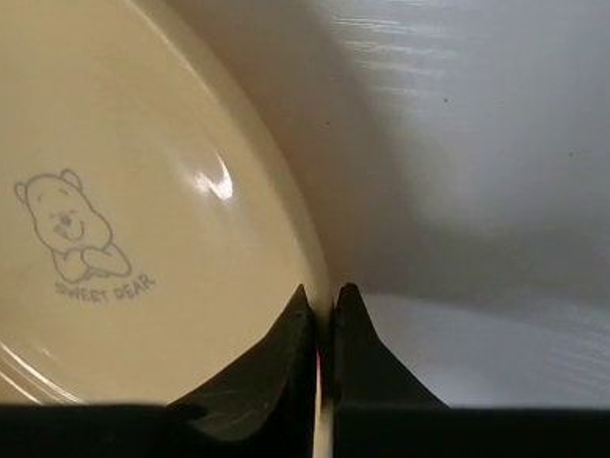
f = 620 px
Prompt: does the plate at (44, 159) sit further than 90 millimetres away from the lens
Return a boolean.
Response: true

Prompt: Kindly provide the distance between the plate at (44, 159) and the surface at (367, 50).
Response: ~101 millimetres

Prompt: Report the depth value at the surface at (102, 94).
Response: ~153 millimetres

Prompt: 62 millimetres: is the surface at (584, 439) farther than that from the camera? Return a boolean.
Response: false

